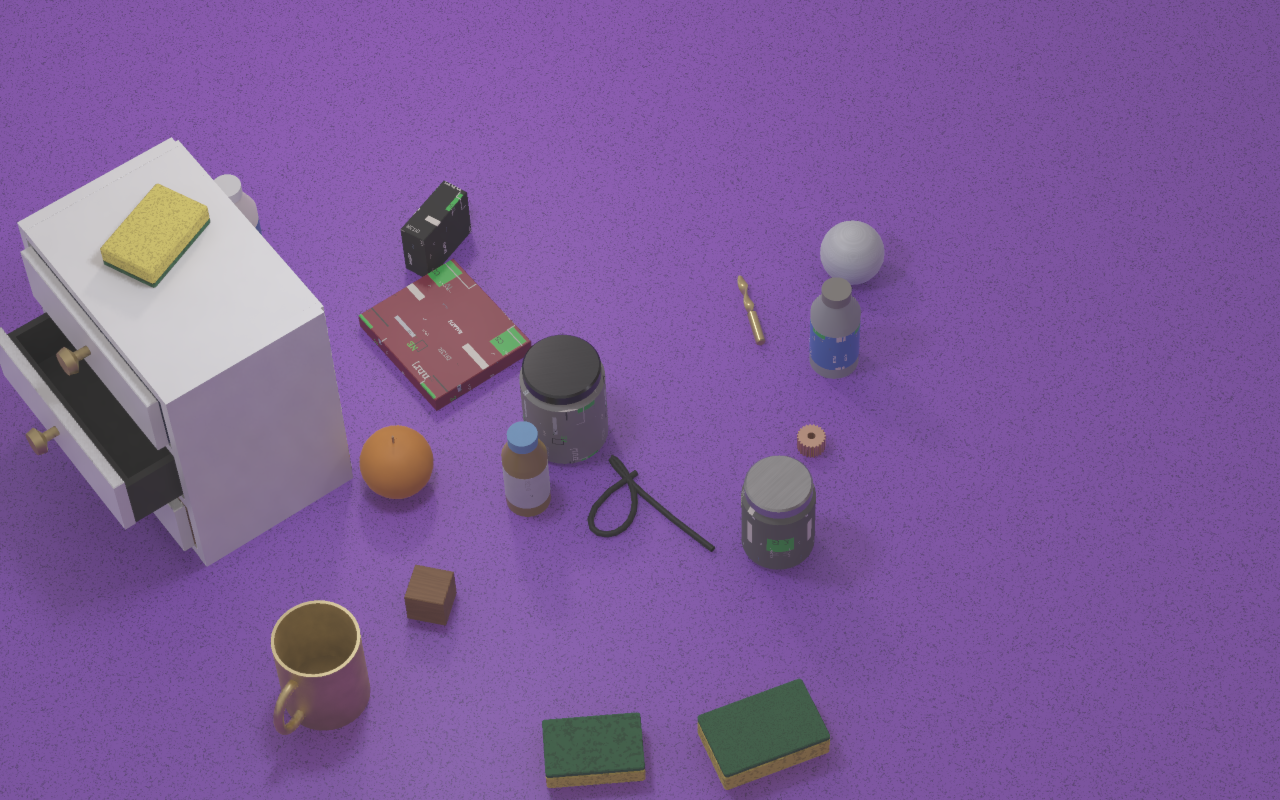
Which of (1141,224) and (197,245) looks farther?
(1141,224)

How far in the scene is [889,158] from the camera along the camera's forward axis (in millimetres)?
3444

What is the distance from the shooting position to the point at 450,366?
327.3 centimetres

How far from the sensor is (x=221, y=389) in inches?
117.21

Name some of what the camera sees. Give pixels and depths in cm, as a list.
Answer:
- box (445, 334): 329.7 cm
- sponge (763, 734): 299.9 cm

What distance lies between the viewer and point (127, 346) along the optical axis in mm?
2980

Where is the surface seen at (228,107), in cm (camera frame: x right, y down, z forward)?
(-45.1, -32.1, 351.2)

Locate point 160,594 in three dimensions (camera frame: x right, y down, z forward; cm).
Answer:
(-47.1, 19.1, 314.5)

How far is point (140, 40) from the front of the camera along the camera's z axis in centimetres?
357.3

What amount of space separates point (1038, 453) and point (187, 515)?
0.848 m

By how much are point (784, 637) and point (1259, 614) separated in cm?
46.0

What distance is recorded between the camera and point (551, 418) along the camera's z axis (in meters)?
3.154

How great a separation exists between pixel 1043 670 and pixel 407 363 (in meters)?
0.722

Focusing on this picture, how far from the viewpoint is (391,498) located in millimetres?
3185

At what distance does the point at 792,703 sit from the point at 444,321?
58.1cm

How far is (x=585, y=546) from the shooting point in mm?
3164

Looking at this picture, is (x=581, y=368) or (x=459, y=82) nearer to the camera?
(x=581, y=368)

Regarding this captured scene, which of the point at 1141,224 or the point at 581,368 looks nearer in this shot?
the point at 581,368
